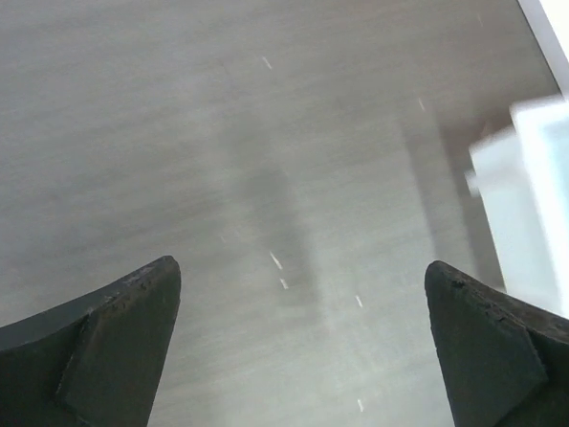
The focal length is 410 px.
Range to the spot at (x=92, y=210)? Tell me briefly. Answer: Looks like 28.7 centimetres.
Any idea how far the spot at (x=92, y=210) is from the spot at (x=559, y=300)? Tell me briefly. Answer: Best guess: 30.0 centimetres.
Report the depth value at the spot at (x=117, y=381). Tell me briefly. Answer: I'd estimate 10.1 centimetres.
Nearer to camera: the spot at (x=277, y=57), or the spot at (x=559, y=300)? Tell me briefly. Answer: Pretty sure it's the spot at (x=559, y=300).
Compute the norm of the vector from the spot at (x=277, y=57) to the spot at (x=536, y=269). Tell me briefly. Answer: Around 22.9 centimetres.
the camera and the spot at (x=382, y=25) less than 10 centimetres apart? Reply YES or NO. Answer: NO
